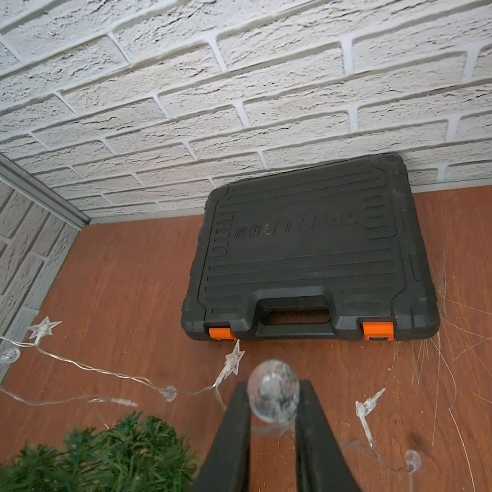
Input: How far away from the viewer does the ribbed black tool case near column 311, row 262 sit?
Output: Around 399 mm.
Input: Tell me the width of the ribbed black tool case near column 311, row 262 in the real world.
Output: Probably around 352 mm.
